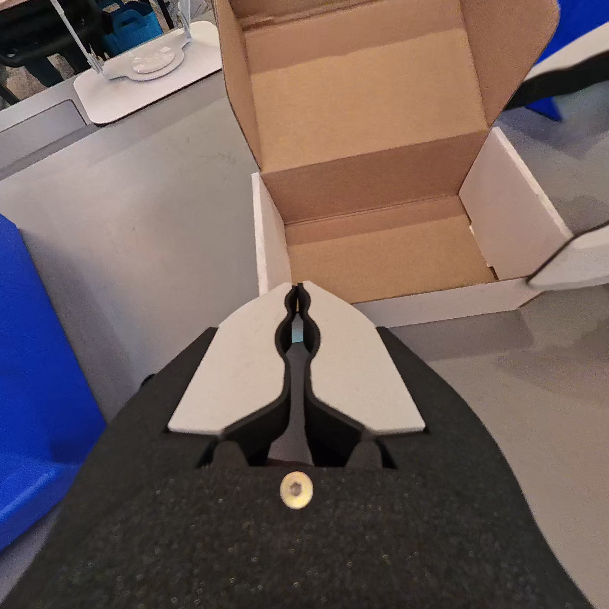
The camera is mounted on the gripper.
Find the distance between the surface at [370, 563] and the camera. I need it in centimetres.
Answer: 4.1 centimetres
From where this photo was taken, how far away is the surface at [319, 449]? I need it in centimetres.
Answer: 15.2 centimetres
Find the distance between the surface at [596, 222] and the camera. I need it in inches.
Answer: 7.5 inches
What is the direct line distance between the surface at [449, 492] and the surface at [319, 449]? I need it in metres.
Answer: 0.111 metres
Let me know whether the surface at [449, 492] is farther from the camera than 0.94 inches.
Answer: Yes
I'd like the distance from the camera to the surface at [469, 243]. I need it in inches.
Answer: 7.6 inches
